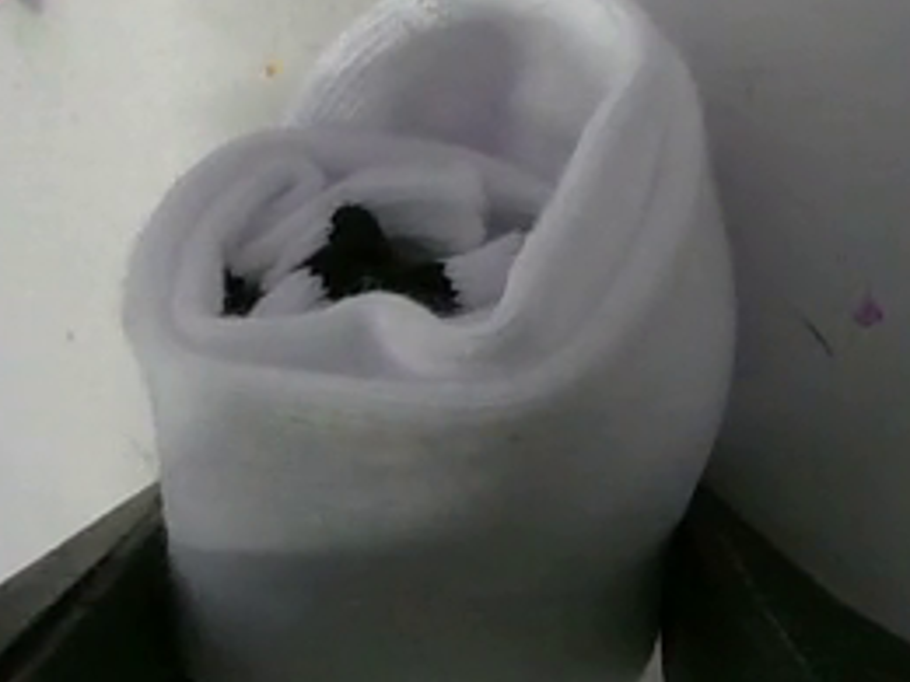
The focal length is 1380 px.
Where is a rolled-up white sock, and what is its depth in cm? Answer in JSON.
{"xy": [432, 309], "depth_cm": 10.9}
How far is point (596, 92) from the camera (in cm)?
11.0
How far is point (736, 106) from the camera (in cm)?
12.4
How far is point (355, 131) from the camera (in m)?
0.118
